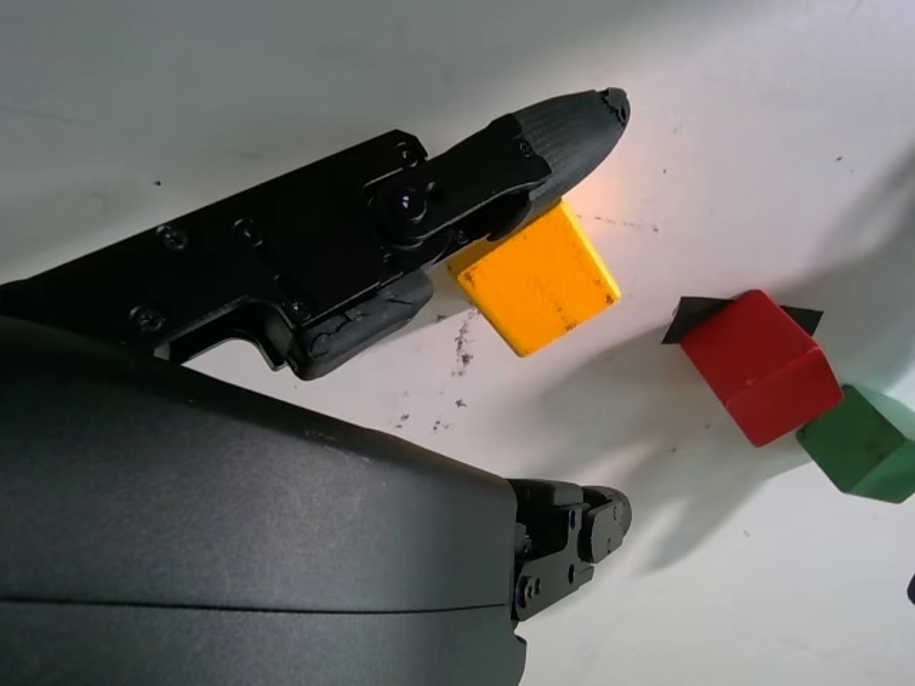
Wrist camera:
Relative to where the green block at (859, 442) is, is the yellow block at (538, 282) farther from the lens or closer to it?
=> closer
Quick one: the red block at (769, 375) narrower than 2 cm? True or false?
=> False.
Assuming the green block at (859, 442) stays put, should the yellow block at (538, 282) be carried down or up in the picture to reach it?
=> down
Should the green block at (859, 442) be moved right or left so that it lands in the horizontal middle of the photo?
=> left
In the picture, is the yellow block at (538, 282) further left or further right than the red block at (769, 375)?
=> left
